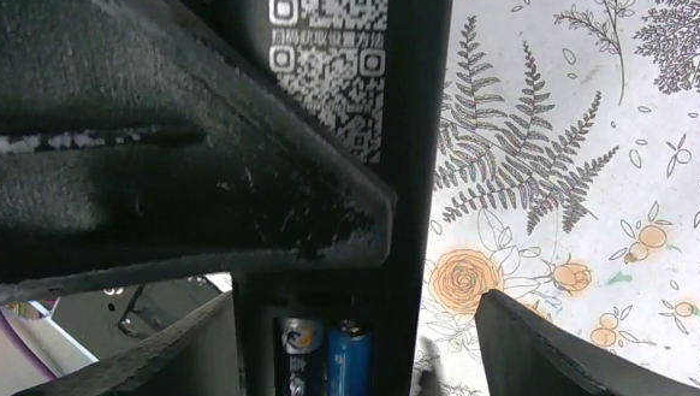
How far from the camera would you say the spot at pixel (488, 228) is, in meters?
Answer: 0.282 m or so.
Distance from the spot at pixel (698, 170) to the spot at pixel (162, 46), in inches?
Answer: That's roughly 10.1 in.
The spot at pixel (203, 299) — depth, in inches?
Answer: The camera is 13.8 in from the spot at pixel (203, 299).
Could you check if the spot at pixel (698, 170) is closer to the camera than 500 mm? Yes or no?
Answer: Yes.
